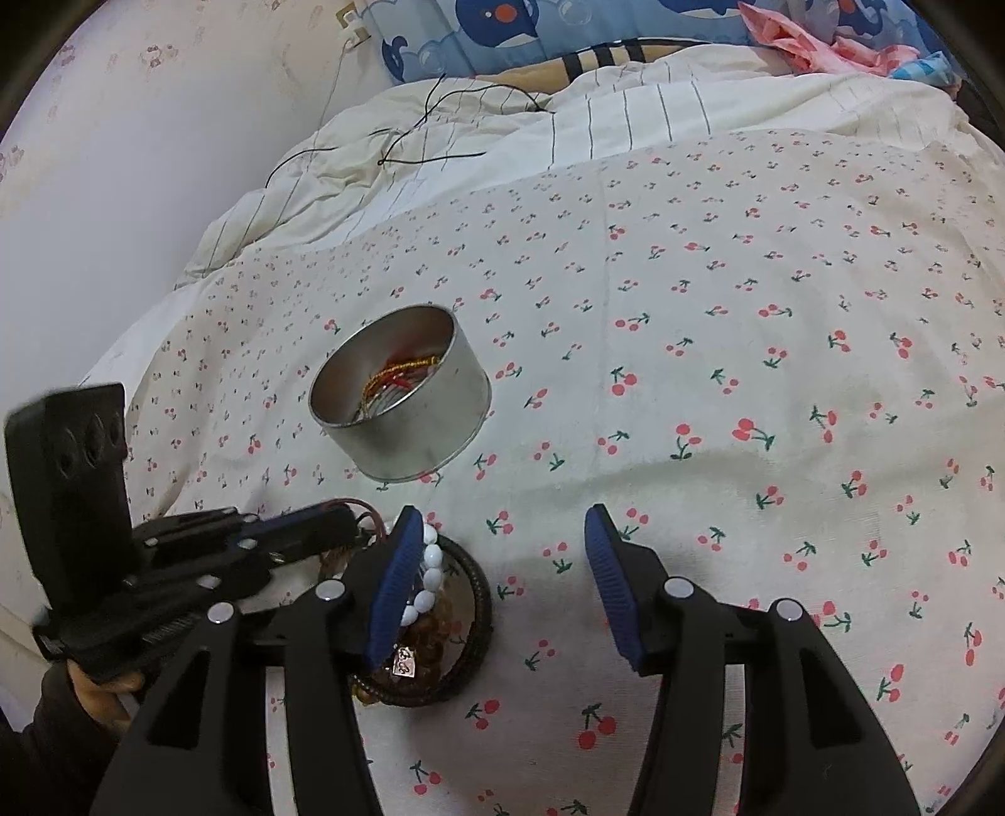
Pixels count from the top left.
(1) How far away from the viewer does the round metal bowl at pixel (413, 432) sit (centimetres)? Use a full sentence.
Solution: The distance between the lens and the round metal bowl at pixel (413, 432) is 18.6 cm.
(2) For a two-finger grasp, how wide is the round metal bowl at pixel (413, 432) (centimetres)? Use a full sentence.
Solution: A gripper closing on the round metal bowl at pixel (413, 432) needs an opening of about 8.7 cm.
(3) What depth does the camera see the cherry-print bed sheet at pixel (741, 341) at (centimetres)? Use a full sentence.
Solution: The range from the camera to the cherry-print bed sheet at pixel (741, 341) is 16.0 cm.
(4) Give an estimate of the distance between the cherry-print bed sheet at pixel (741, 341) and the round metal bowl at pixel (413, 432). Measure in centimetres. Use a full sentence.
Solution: The vector from the cherry-print bed sheet at pixel (741, 341) to the round metal bowl at pixel (413, 432) has a length of 16.8 cm.
